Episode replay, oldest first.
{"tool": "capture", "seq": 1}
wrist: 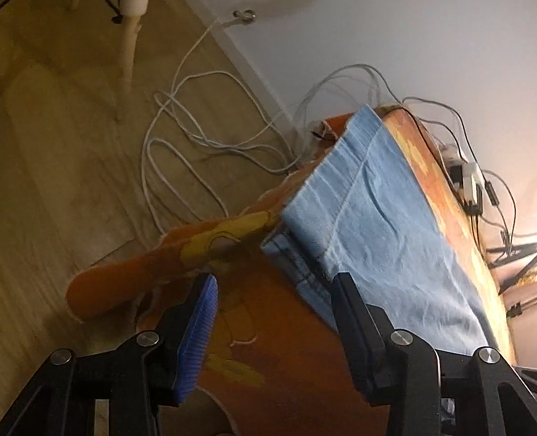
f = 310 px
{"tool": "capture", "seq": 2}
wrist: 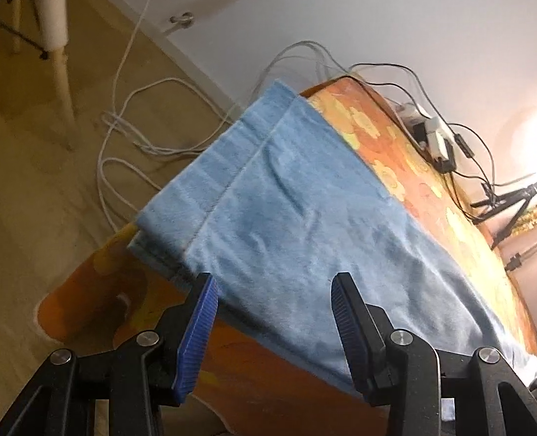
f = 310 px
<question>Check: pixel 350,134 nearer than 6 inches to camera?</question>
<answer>No.</answer>
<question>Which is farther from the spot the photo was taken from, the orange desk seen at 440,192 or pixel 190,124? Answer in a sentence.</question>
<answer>Pixel 190,124 sits farther back.</answer>
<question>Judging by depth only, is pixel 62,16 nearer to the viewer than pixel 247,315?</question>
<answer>No.</answer>
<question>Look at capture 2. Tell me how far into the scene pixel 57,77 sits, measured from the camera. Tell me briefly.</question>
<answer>Maybe 14.2 inches.</answer>
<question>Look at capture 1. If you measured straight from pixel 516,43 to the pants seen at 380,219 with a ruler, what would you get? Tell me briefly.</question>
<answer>Approximately 25.9 inches.</answer>
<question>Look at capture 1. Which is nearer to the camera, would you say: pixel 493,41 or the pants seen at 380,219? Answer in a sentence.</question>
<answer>That's the pants seen at 380,219.</answer>
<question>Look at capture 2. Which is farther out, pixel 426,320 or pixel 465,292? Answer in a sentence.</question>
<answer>Pixel 465,292, it's more distant.</answer>
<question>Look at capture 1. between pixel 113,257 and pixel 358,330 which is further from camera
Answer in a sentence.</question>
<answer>Pixel 113,257 is further away.</answer>
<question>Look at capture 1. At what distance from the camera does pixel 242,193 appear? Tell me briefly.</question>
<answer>Looks like 26.3 inches.</answer>
